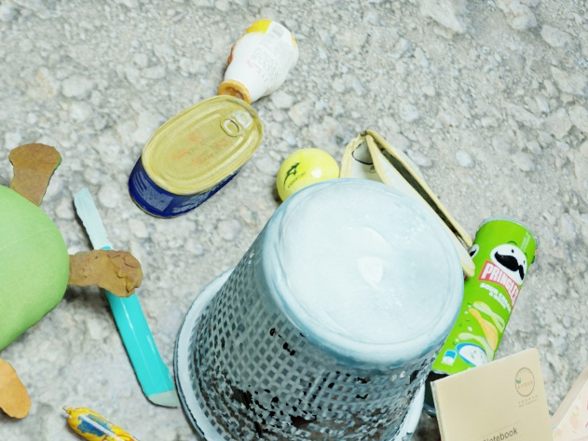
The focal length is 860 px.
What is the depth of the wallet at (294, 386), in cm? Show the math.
Edge pixels: (204, 383), (381, 383)
Physical size across the line of sight ≈ 16.1 cm
Apparent size = 381 − 204 = 177 px
Distance = focal length × physical size / apparent size = 860 × 16.1 / 177 = 78.2 cm
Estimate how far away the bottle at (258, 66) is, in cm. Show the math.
Edge pixels: (278, 23), (248, 103)
Physical size across the line of sight ≈ 8.8 cm
Apparent size = √((278 − 248)² + (103 − 23)²) = 85 px
Distance = focal length × physical size / apparent size = 860 × 8.8 / 85 = 89.0 cm
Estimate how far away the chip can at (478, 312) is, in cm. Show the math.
Edge pixels: (514, 220), (463, 370)
Physical size across the line of sight ≈ 16.4 cm
Apparent size = √((514 − 463)² + (370 − 220)²) = 158 px
Distance = focal length × physical size / apparent size = 860 × 16.4 / 158 = 89.3 cm
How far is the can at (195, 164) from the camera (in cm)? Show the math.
Edge pixels: (135, 202), (252, 107)
Physical size across the line of sight ≈ 14.2 cm
Apparent size = √((252 − 135)² + (202 − 107)²) = 151 px
Distance = focal length × physical size / apparent size = 860 × 14.2 / 151 = 80.9 cm
